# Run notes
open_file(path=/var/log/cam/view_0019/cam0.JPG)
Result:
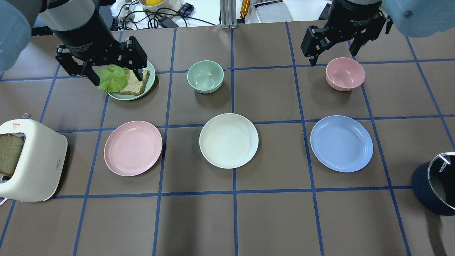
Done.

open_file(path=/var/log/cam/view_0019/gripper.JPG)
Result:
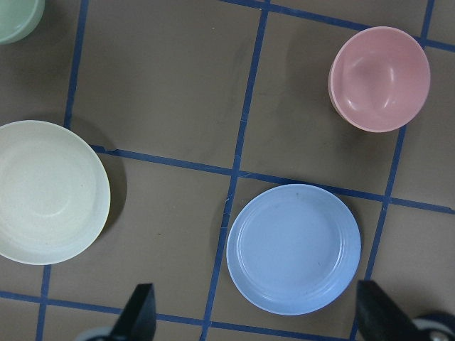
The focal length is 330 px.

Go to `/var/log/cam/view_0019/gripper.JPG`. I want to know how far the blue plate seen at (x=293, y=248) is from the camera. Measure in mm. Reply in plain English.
Approximately 510 mm.
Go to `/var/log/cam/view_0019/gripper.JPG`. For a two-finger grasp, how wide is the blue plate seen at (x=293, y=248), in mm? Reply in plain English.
Around 202 mm across.
